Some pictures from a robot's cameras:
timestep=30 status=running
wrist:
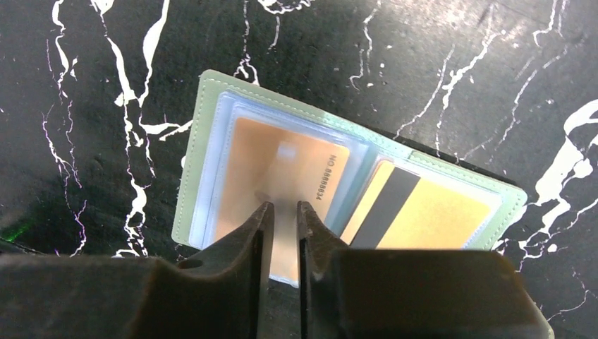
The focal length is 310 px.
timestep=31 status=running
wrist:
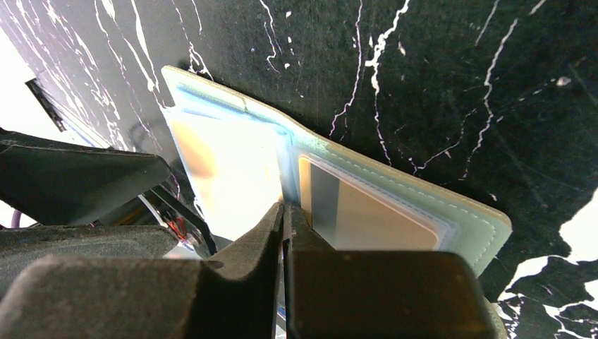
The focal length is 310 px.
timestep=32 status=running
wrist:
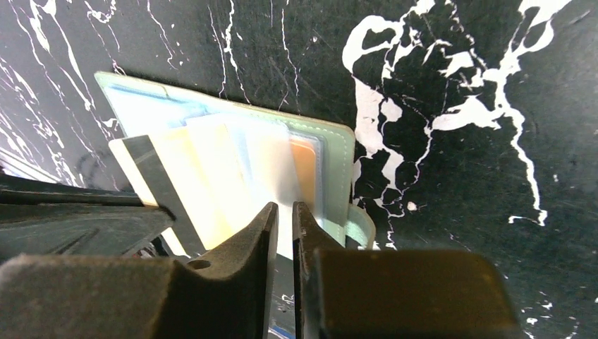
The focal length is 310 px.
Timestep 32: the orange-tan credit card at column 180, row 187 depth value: 161 mm.
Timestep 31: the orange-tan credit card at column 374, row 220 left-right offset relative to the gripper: Right by 34 mm.
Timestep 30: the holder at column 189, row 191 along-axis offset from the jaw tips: 19 mm.
